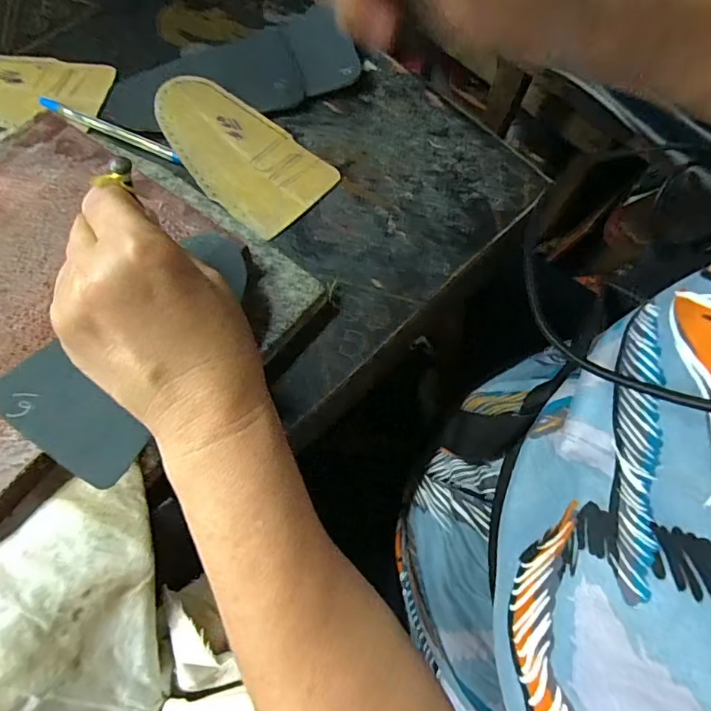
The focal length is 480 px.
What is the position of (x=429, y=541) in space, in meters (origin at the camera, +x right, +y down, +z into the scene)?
(0.055, 0.137, 0.351)

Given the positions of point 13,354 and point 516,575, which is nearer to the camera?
point 516,575

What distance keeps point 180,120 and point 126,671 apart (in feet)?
1.170

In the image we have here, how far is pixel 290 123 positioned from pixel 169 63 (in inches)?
4.73

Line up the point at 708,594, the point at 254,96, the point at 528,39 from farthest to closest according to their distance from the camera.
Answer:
the point at 254,96, the point at 528,39, the point at 708,594

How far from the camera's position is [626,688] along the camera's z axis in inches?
5.60

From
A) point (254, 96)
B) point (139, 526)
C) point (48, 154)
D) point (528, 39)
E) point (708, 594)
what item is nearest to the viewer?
point (708, 594)

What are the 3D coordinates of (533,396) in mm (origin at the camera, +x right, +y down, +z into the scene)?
(127, 30, 340)

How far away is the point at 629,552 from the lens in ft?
0.596

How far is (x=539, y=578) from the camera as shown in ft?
0.632

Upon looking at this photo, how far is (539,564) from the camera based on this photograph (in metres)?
0.198

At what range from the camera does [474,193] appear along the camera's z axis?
35.1cm

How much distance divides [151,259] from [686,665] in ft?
0.733

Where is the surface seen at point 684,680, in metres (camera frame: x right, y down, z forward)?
(0.096, 0.095, 0.139)

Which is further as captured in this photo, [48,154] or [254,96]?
[254,96]

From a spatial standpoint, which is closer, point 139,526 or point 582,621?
point 582,621

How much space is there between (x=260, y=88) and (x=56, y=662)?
15.51 inches

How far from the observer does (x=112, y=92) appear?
0.379 metres

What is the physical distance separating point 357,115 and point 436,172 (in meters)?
0.081

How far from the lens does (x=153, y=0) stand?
421 mm

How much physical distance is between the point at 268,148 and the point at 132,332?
0.752 ft

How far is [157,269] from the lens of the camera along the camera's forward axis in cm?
18.4

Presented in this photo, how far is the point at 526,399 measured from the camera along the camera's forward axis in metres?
0.348
